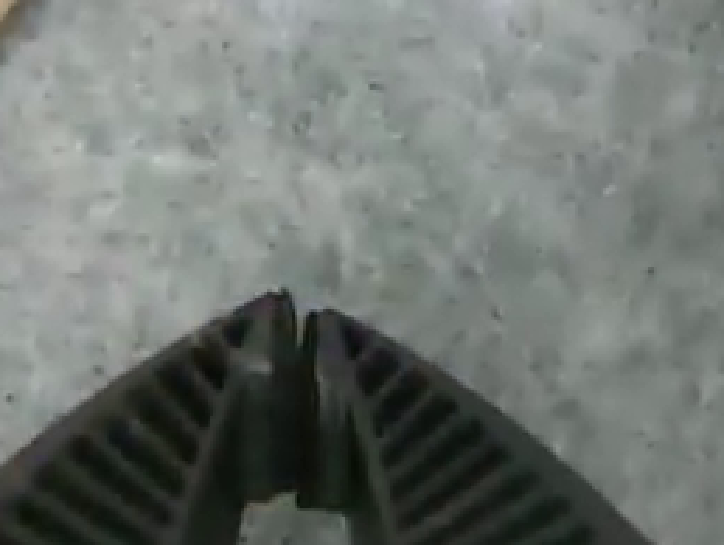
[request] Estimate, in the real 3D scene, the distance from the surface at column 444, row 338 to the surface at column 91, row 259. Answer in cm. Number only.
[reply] 3.9
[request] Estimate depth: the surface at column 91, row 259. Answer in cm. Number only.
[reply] 13.3
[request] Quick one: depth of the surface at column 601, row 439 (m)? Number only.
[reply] 0.143
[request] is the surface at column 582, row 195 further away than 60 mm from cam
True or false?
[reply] True.
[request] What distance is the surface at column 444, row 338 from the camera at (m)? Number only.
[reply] 0.140
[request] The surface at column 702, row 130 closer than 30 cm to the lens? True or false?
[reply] True.
